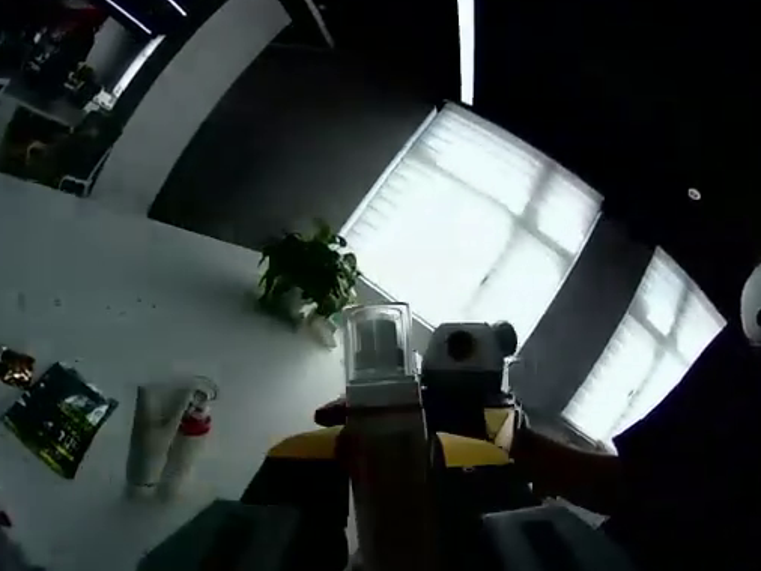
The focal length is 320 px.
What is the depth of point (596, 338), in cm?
220.9
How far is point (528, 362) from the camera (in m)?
2.294
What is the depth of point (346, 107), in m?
2.639
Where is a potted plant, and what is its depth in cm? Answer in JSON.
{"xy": [309, 278], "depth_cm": 102.3}
